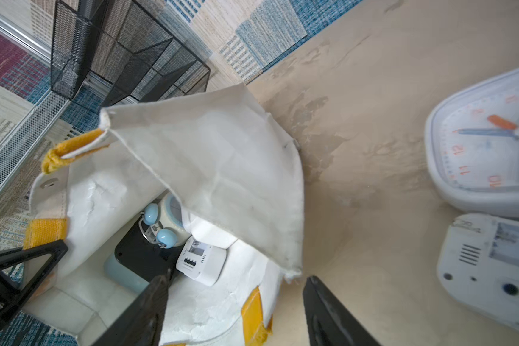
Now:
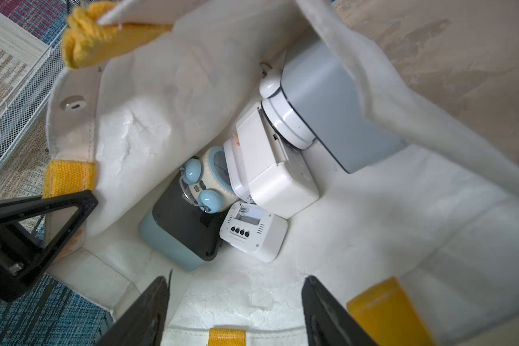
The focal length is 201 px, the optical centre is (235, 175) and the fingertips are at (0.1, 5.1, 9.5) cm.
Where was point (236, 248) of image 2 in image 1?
[188, 276]
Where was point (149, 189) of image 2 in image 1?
[111, 234]
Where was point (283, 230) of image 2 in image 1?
[223, 258]
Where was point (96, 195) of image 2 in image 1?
[67, 243]
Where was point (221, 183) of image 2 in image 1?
[175, 222]
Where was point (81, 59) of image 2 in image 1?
[50, 171]
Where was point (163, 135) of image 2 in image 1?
[121, 193]
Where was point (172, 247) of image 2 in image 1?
[133, 280]
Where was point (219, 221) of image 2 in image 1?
[177, 254]
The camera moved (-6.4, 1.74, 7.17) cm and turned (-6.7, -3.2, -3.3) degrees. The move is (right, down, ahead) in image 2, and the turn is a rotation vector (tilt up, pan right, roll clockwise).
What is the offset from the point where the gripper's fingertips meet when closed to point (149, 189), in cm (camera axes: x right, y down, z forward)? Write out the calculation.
Same point in image 1: (111, 234)
Lens distortion: small
Corrected for the turn = (111, 234) rotated by (6.7, 3.2, 3.3) degrees = (126, 201)
Disparity in x = 126 − 149 = -23 px
Pixels from centre = 126 − 235 = -109 px
Depth = (focal length × move right − pixels from centre × move ahead) ÷ disparity = (201 × (-6.4) − (-109) × 7.17) ÷ (-23) = (-1286.4 − (-781.53)) ÷ (-23) = -504.87 ÷ (-23) = 22.0 cm
Right of the camera = (x − centre x) × depth ÷ focal length = (149 − 235) × 22.0 ÷ 201 = -9.4 cm
Down from the camera = (y − centre y) × depth ÷ focal length = (189 − 175) × 22.0 ÷ 201 = 1.5 cm
From the fingertips = (right, down, depth) − fingertips = (-9.4, 1.5, 22.0) − (0.1, 5.1, 9.5) = (-9.5, -3.6, 12.5) cm
Between the fingers? no
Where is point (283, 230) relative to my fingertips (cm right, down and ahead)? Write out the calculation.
Same point in image 1: (223, 258)
Lens distortion: small
Corrected for the turn = (223, 258) rotated by (6.7, 3.2, 3.3) degrees = (231, 231)
Disparity in x = 231 − 283 = -52 px
Pixels from centre = 231 − 235 = -4 px
Depth = (focal length × move right − pixels from centre × move ahead) ÷ disparity = (201 × (-6.4) − (-4) × 7.17) ÷ (-52) = (-1286.4 − (-28.68)) ÷ (-52) = -1257.72 ÷ (-52) = 24.2 cm
Right of the camera ≈ 5.8 cm
Down from the camera ≈ 6.2 cm
From the fingertips = (right, down, depth) − fingertips = (5.8, 6.2, 24.2) − (0.1, 5.1, 9.5) = (5.7, 1.1, 14.7) cm
Between the fingers? no
